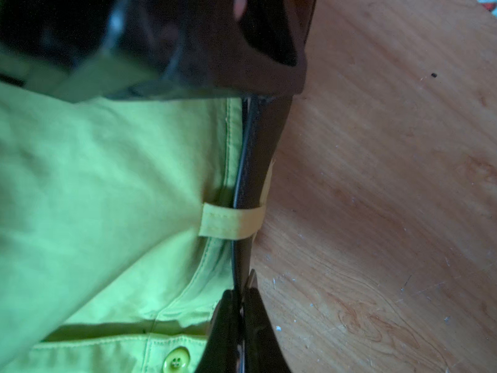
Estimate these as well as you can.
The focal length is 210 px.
the cloth located at (68, 166) left-right relation to gripper: left
the cloth located at (68, 166) vert. offset from the gripper axis, wrist cam: up by 58 millimetres
